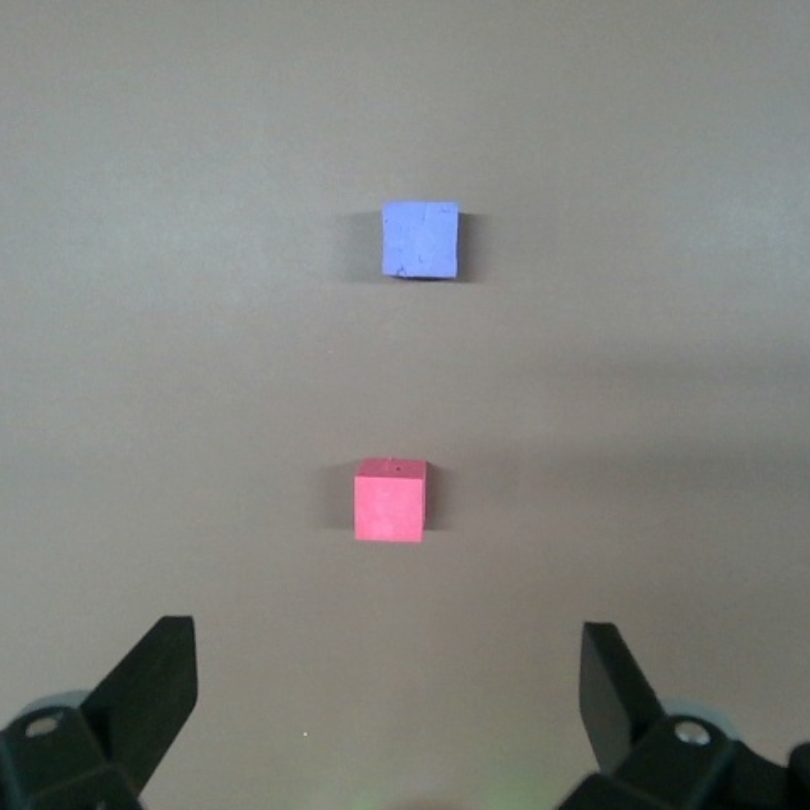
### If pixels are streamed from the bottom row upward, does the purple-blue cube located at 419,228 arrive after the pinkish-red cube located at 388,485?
yes

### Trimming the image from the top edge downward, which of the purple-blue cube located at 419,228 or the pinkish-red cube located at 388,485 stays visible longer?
the pinkish-red cube

